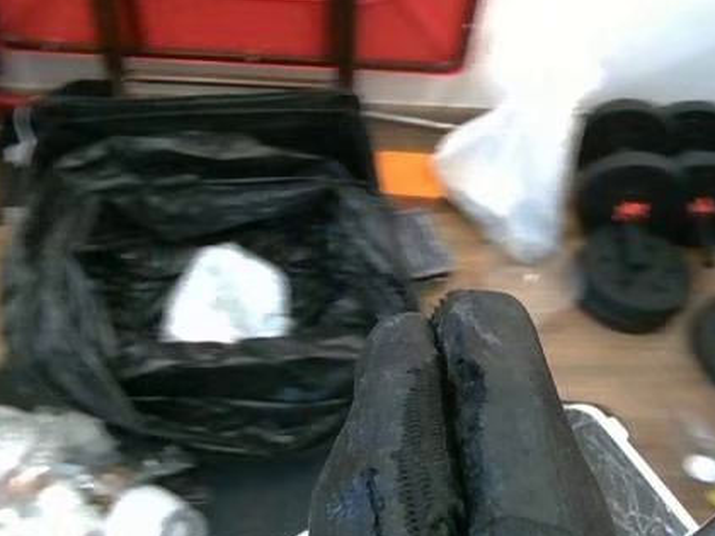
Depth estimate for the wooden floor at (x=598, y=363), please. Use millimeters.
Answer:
Roughly 1087 mm from the viewpoint.
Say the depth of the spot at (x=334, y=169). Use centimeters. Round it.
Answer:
That's 99 cm.
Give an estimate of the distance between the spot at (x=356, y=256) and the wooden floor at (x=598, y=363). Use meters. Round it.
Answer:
Around 0.45 m.
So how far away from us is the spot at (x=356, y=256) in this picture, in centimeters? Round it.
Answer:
91 cm from the camera.
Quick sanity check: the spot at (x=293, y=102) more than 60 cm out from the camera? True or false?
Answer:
True
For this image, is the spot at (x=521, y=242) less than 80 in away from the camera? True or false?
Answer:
True
